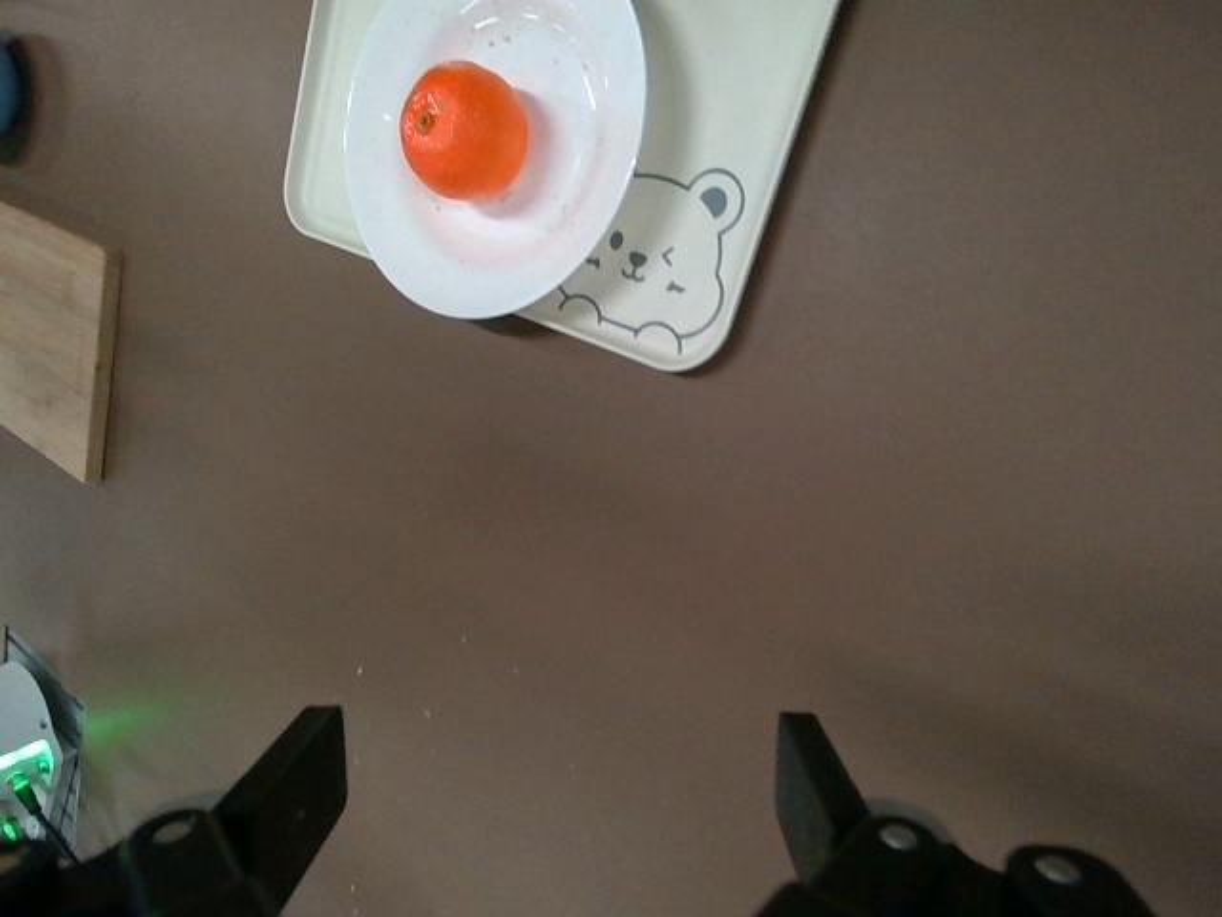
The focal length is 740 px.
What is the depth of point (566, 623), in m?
0.48
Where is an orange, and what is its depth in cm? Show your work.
Pixel: (464, 119)
Edges: (400, 130), (527, 130)
Size in the image = 527 - 400 = 127 px
Actual size ≈ 7.4 cm
Distance from the camera = focal length × actual size / size in the image = 740 × 7.4 / 127 = 43.1 cm
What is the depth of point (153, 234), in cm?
67.1
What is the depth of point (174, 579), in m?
0.71
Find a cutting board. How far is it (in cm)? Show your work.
Pixel: (58, 276)
Edges: (60, 228), (60, 465)
Size in the image = 465 - 228 = 237 px
Actual size ≈ 24.2 cm
Distance from the camera = focal length × actual size / size in the image = 740 × 24.2 / 237 = 75.6 cm
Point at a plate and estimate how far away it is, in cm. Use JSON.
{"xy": [468, 258], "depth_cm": 47.6}
